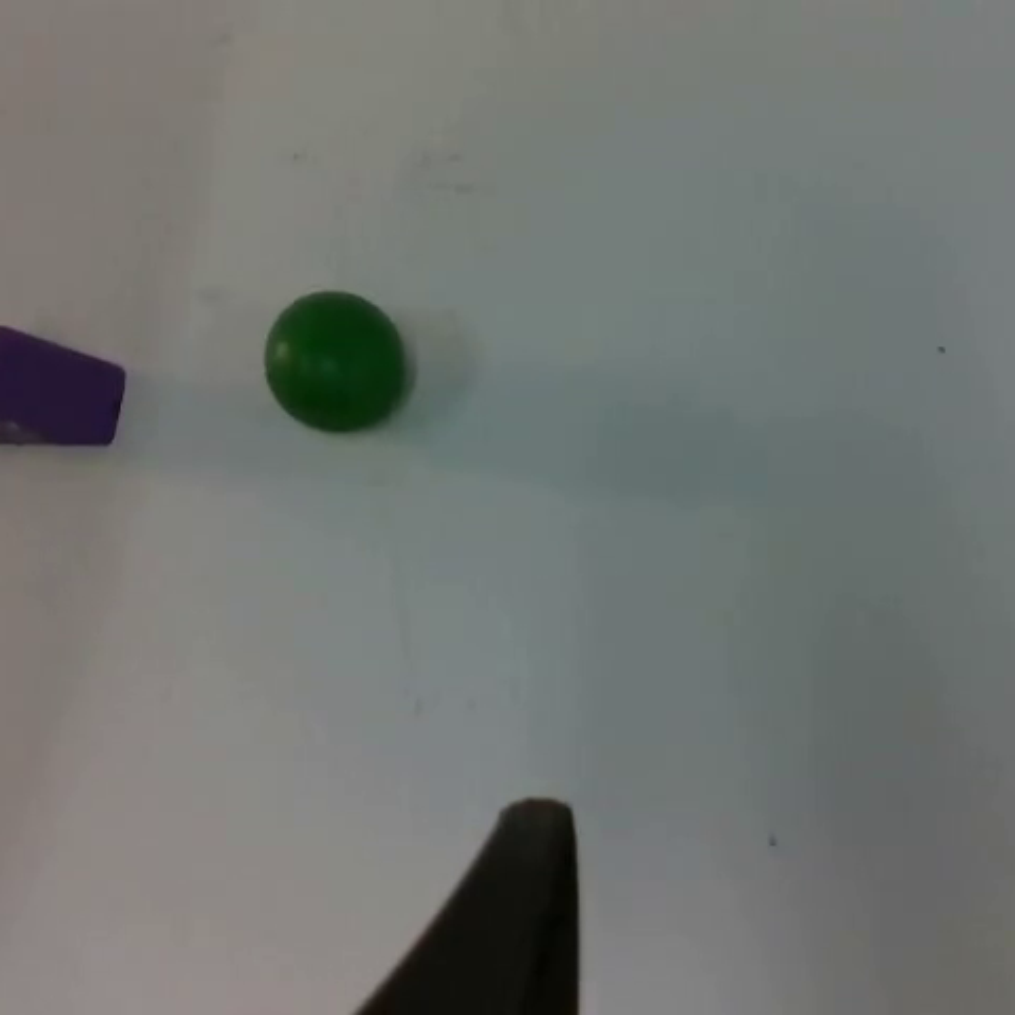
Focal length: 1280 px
If you're looking at the purple block seen at (28,390) in the image and want to look at the green ball next, which way do you shift your gaze, right or left?
Answer:
right
If this photo were flipped vertically, top to bottom, would the green ball be on the right or left side of the purple block seen at (28,390)?
Answer:
right
